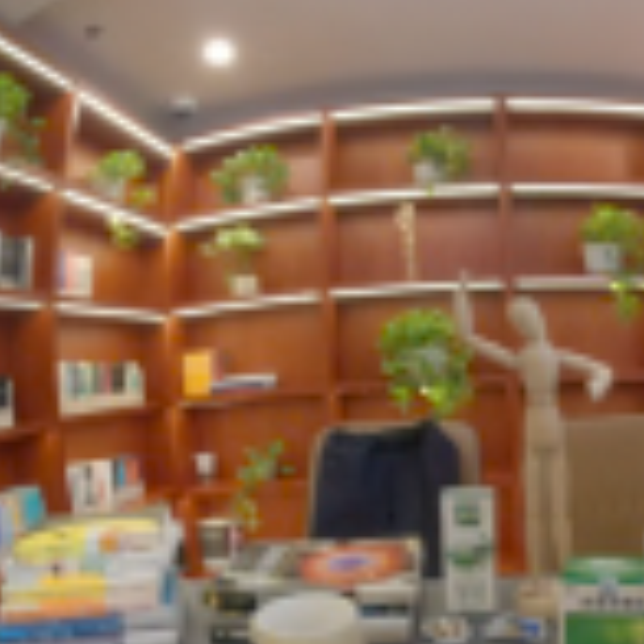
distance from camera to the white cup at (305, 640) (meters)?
Close to 0.35 meters.

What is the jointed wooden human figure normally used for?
Practising figure drawing or decoration

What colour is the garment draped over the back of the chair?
Dark navy blue

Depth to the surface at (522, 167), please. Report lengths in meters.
The camera is 2.61 meters from the surface at (522, 167).

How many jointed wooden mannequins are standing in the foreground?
One

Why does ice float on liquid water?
Ice floats because water expands as it freezes, which makes ice less dense than liquid water.

